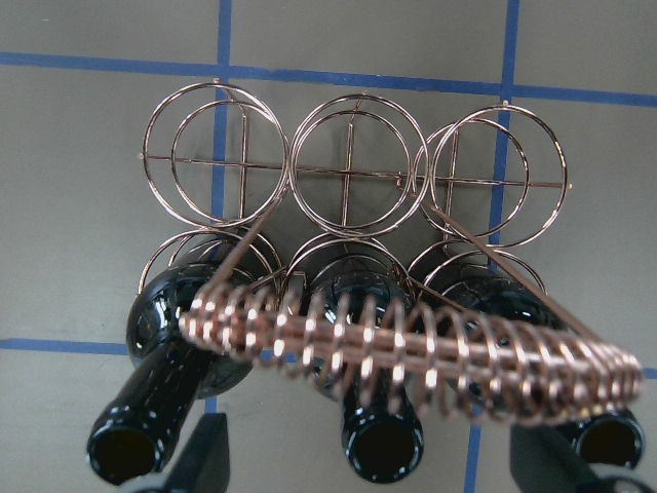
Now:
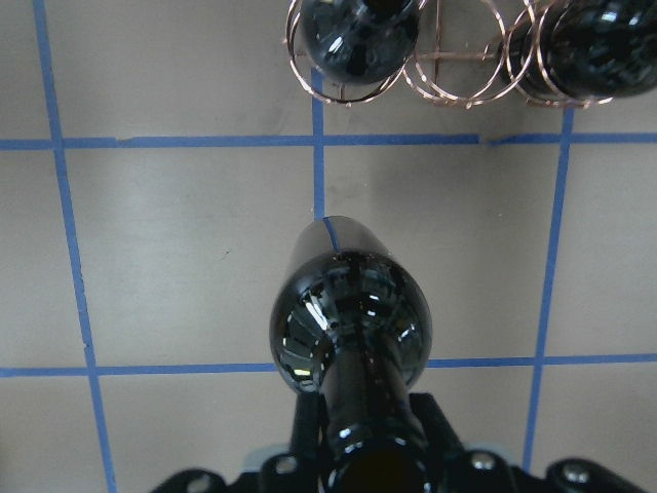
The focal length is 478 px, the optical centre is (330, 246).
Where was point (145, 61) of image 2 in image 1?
[30, 262]
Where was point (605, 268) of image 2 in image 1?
out of view
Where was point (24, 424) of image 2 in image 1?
out of view
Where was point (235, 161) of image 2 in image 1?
[118, 370]
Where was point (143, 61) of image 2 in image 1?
[28, 262]
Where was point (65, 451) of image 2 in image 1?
out of view
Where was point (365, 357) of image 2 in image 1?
moved
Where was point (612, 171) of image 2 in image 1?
hidden
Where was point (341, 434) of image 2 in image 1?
on the gripper
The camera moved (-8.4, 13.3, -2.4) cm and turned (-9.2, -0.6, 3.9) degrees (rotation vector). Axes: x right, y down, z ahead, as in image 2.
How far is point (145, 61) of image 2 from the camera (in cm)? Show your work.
In image 1: (30, 262)
Lens distortion: small
Corrected for the turn = (30, 262) rotated by (9.2, 0.6, -3.9) degrees = (35, 205)
Parallax in y = 205 - 61 = 144 px
Pixels from centre = 205 - 246 = -41 px
Depth = (focal length * move down - pixels from centre * move ahead) / parallax = (478 * 13.3 - (-41) * (-2.4)) / 144 = (6357.4 - 98.4) / 144 = 6259 / 144 = 43.5 cm
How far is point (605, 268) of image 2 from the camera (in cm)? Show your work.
In image 1: out of view, so can't triangulate
Estimated depth ≈ 49.4 cm
